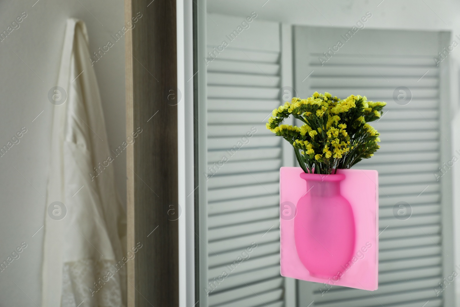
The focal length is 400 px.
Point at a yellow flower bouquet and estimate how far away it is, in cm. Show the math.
Pixel: (329, 131)
Edge pixels: (267, 127), (377, 132)
Size in pixels = sqrt((377 - 267)**2 + (132 - 127)**2) = 110 px
True size ~ 15.3 cm
Distance from the camera = focal length * true size / size in pixels = 400 * 15.3 / 110 = 55.6 cm
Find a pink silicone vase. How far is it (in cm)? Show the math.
Pixel: (324, 227)
Edge pixels: (320, 174), (327, 277)
Size in pixels = sqrt((327 - 320)**2 + (277 - 174)**2) = 103 px
True size ~ 14.6 cm
Distance from the camera = focal length * true size / size in pixels = 400 * 14.6 / 103 = 56.7 cm
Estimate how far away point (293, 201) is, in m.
0.614
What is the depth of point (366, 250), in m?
0.562
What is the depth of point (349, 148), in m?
0.539
